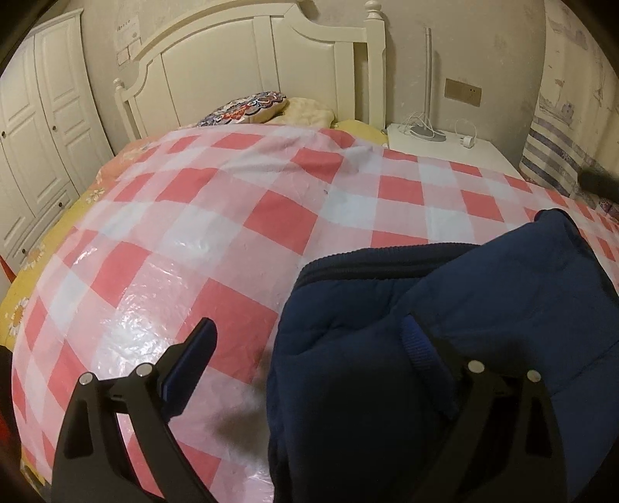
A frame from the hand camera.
(1) What is the distance between the camera and pixel (488, 219) (cm)? Leave out the unit.
Solution: 22.1
(2) What's the length of the vector from pixel (466, 280) to pixel (114, 211) (cm)? Leave out the unit.
Solution: 34.0
(3) What's the range from the camera to pixel (438, 103) (cm)? Leave out the unit.
Solution: 73.0
(4) Out of pixel (433, 77) and pixel (114, 211), which one is the farther away?
Solution: pixel (433, 77)
(5) From where the camera stands, is pixel (279, 291) or pixel (281, 197) closer?
Solution: pixel (279, 291)
(6) Measure how far pixel (281, 197) and pixel (438, 103) are from each other. Use cm. Leave out the unit.
Solution: 95.0
